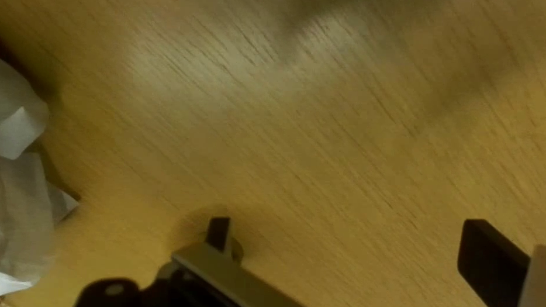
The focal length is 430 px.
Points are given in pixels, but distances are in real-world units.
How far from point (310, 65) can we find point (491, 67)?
0.264 ft

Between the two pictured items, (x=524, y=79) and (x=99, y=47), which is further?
(x=99, y=47)

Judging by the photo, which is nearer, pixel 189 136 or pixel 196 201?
pixel 189 136

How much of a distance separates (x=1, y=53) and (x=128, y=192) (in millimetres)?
106

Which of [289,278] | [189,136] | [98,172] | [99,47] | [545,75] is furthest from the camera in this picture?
[289,278]

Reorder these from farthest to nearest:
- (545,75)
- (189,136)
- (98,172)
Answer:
(98,172) → (189,136) → (545,75)

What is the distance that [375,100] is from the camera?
0.213 m

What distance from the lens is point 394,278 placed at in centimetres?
28.6

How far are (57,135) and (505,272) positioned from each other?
245 mm

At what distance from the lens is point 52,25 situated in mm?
219

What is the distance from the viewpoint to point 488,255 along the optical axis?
0.143m

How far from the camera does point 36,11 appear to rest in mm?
216

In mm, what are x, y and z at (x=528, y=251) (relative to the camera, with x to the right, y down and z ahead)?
(151, 58, 254)

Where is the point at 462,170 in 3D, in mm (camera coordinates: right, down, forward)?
(100, 9, 229)

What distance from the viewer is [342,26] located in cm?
19.6

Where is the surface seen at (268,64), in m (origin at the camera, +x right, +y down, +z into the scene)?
(-0.002, -0.043, 0.213)

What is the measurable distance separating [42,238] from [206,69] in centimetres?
13.4

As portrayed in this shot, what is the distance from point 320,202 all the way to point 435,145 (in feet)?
0.242

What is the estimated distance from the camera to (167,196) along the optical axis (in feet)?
0.905

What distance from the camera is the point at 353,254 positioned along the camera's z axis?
27.9 centimetres

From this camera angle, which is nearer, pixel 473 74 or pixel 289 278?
pixel 473 74

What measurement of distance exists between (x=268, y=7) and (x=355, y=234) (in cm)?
14.7

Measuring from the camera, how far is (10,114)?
0.626 feet
